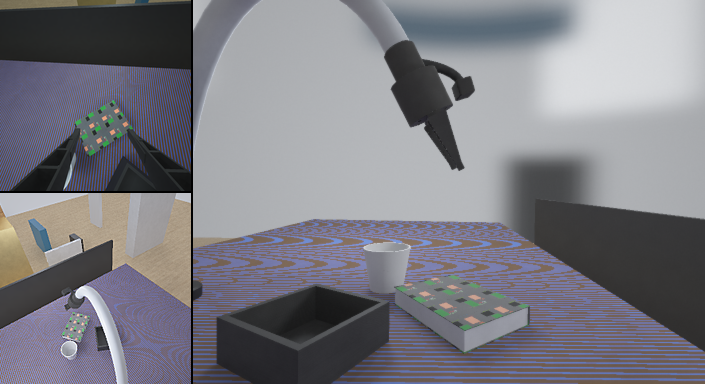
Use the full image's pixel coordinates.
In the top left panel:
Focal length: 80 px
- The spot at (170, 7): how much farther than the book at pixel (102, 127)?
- 1.8 in.
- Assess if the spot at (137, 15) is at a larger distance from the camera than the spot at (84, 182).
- Yes.
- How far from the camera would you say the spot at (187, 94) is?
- 12.9 in.
